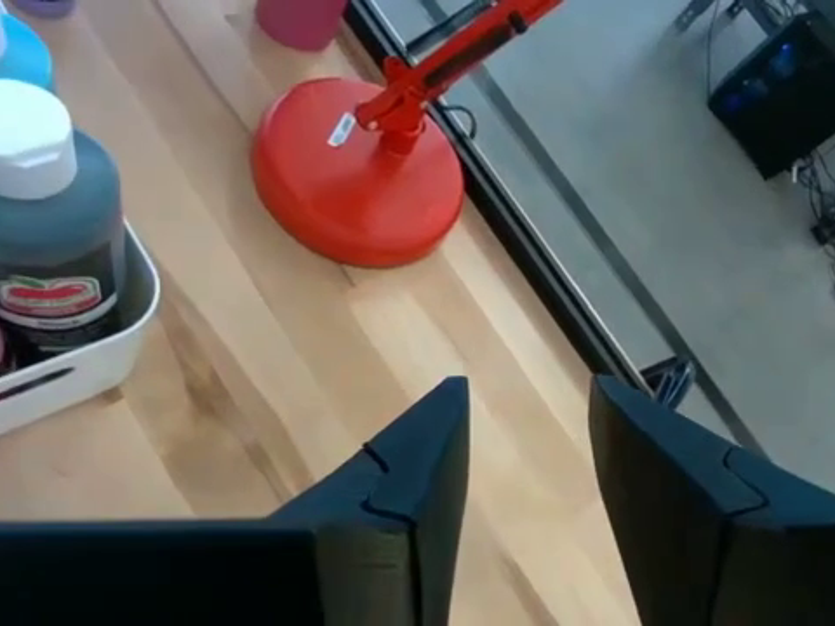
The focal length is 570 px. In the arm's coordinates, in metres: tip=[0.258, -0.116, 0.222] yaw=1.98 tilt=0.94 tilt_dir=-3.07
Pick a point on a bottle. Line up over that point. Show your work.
Bottle: at (28, 188)
Where the gripper would land: (320, 541)
Error right in the image ~ -0.123 m
Error up in the image ~ 0.073 m
Image right, in the arm's axes = (cos(yaw), sin(yaw)) = (cos(1.98), sin(1.98)) = (-0.398, 0.917)
Image up, in the arm's axes = (-sin(yaw), cos(yaw)) = (-0.917, -0.398)
Move = error right * image right + error up * image up = -0.123 * (-0.398, 0.917) + 0.073 * (-0.917, -0.398) = (-0.018, -0.142) m
Target = tip + move = (0.258, -0.116) + (-0.018, -0.142) = (0.240, -0.258) m
Length of the move = sqrt((-0.018)**2 + (-0.142)**2) = 0.143 m
Already lined up (within 0.02 m)? 0.143 >= 0.02, so no
